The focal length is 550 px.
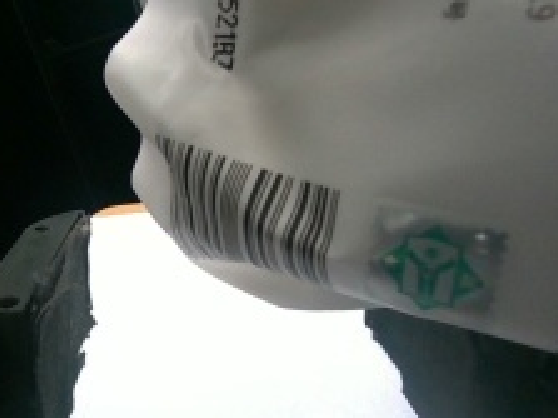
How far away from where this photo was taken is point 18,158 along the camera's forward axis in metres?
1.210

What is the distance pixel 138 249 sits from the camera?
0.458 m

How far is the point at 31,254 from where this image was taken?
0.085 metres

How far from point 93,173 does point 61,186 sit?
0.091 meters

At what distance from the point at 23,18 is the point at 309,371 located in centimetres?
117.8

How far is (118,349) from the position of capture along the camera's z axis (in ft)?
1.090

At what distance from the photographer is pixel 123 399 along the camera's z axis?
0.287 meters

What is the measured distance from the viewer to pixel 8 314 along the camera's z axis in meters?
0.069

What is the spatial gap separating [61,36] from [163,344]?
1127 millimetres

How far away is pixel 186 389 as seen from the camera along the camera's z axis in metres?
0.284

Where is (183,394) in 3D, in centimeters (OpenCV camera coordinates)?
(-5.1, 9.8, 28.2)

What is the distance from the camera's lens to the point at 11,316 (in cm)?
6.9

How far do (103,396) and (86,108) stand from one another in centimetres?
113.7

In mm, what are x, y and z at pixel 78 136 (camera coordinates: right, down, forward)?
(-505, -185, 1315)

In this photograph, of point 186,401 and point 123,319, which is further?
point 123,319

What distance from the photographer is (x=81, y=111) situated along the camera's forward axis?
130.2cm

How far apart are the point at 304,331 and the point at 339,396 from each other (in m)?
0.055

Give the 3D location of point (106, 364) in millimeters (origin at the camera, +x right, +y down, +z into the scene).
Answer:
(-106, 96, 320)

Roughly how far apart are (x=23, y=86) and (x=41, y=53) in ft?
0.285
